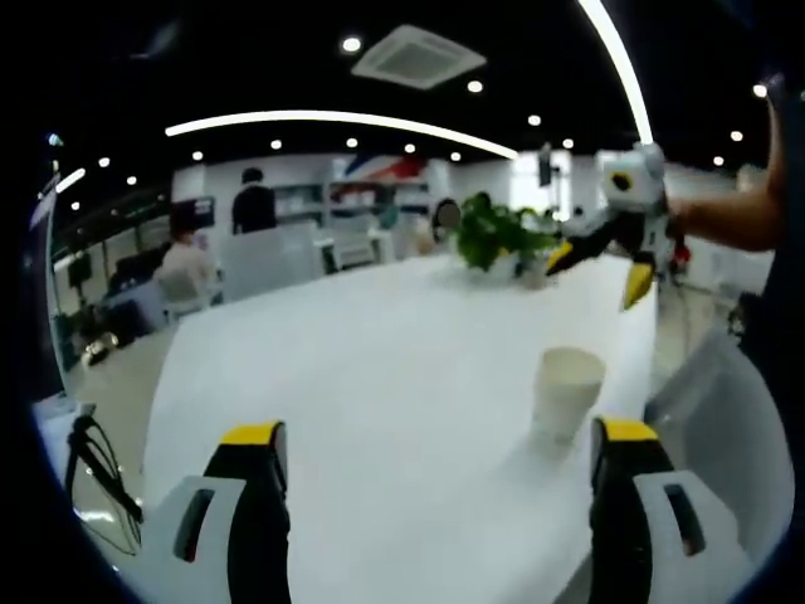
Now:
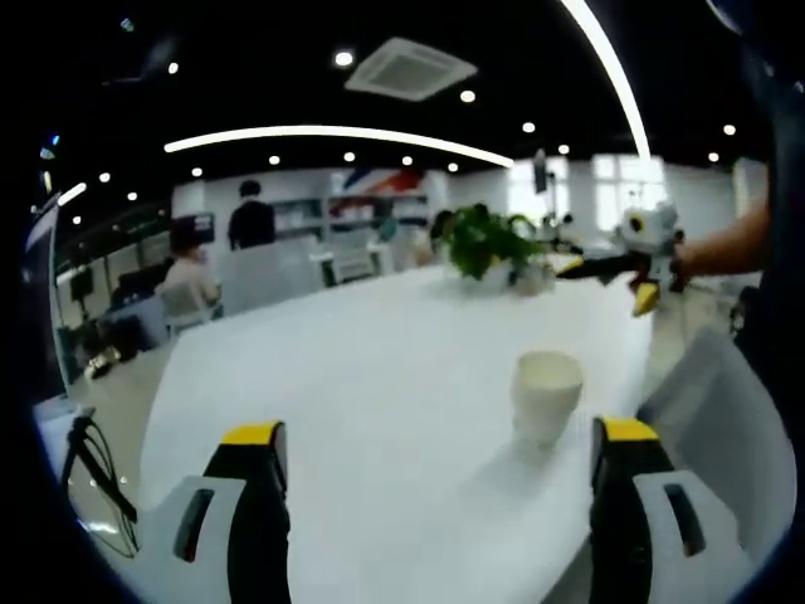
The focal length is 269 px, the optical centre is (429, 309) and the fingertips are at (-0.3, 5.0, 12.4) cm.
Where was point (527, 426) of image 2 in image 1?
[547, 419]
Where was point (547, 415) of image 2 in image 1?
[568, 409]
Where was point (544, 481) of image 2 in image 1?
[561, 475]
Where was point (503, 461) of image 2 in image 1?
[517, 455]
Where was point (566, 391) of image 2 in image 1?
[588, 387]
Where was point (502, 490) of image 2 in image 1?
[513, 486]
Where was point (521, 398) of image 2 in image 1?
[544, 392]
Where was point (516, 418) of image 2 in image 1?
[536, 411]
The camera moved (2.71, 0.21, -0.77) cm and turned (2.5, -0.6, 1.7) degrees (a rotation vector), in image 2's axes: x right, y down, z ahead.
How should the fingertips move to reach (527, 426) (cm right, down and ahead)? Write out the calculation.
Same point in image 1: (547, 419)
Lens distortion: too large to triangulate
Depth by eye: about 23.1 cm
Right of the camera: about 9.5 cm
Down from the camera: about 11.3 cm
Offset = (right, down, depth) - fingertips = (9.5, 11.3, 23.1) - (-0.3, 5.0, 12.4) = (9.8, 6.3, 10.7) cm
Between the fingers? no
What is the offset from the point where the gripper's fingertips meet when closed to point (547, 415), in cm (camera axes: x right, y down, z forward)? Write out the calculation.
Same point in image 1: (568, 409)
Lens distortion: too large to triangulate
Depth by eye: about 21.4 cm
Right of the camera: about 10.8 cm
Down from the camera: about 9.7 cm
Offset = (right, down, depth) - fingertips = (10.8, 9.7, 21.4) - (-0.3, 5.0, 12.4) = (11.1, 4.7, 9.0) cm
Between the fingers? no
